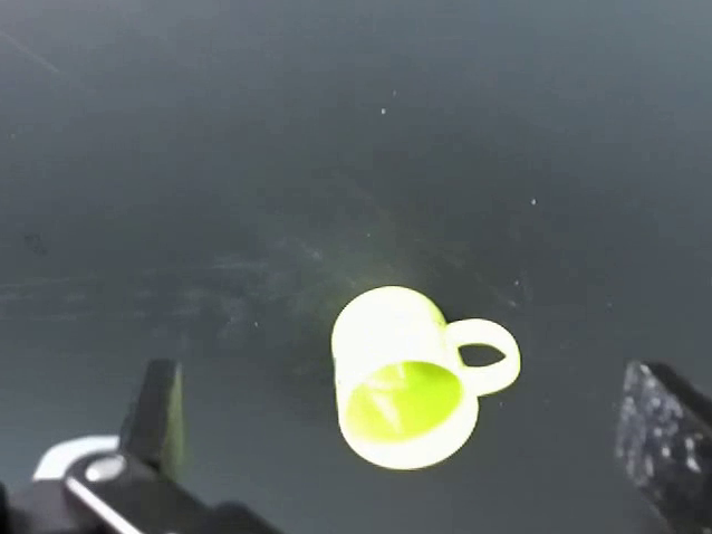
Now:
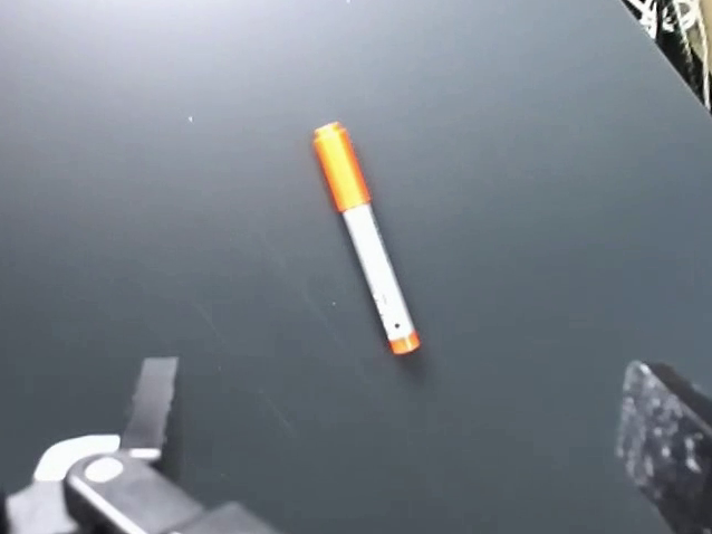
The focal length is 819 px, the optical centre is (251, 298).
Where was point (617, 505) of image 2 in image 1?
[378, 39]
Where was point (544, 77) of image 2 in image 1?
out of view
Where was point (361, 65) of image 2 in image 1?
out of view
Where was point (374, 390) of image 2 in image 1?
[113, 2]
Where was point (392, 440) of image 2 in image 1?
[150, 48]
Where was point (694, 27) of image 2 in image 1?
out of view
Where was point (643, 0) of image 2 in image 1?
out of view
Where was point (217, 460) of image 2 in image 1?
[2, 125]
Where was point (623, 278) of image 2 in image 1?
out of view
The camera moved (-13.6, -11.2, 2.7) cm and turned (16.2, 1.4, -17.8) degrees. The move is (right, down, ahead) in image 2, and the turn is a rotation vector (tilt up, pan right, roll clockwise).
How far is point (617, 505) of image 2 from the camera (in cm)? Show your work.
Match in image 1: (378, 39)
Lens distortion: small
Without the rotation = (378, 39) rotated by (-16.2, -1.4, 17.8) degrees = (388, 321)
Disparity in x = 388 - 617 = -229 px
Pixels from centre = 388 - 251 = 137 px
Depth = (focal length * move right - pixels from centre * move ahead) / disparity = (819 * (-13.6) - 137 * 2.7) / (-229) = (-11138.4 - 369.9) / (-229) = -11508.3 / (-229) = 50.3 cm
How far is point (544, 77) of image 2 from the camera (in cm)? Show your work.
Match in image 1: out of view, so can't triangulate
Depth: about 46.3 cm
